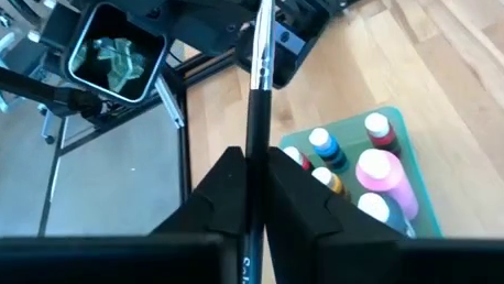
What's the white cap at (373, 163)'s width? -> 0.03 m
